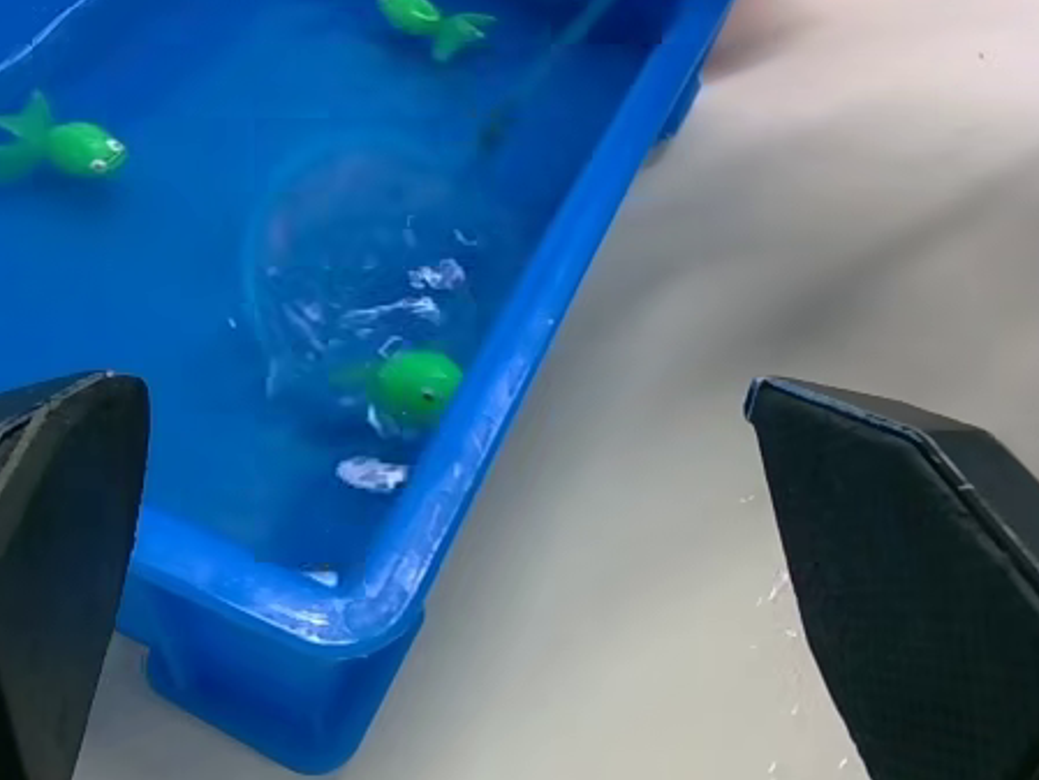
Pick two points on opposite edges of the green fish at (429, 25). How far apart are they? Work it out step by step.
True size ≈ 3.6 cm
Opposite edges: (380, 7), (478, 43)
Size in pixels = sqrt((478 - 380)^2 + (43 - 7)^2) = 104 px
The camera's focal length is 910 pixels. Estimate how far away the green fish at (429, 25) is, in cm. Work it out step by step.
Depth = focal length * true size / size in pixels = 910 * 3.6 / 104 = 31.5 cm
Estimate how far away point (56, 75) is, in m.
0.271
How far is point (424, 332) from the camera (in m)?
0.241
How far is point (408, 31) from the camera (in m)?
0.311
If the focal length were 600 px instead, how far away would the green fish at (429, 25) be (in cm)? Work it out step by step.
Depth = focal length * true size / size in pixels = 600 * 3.6 / 104 = 20.8 cm
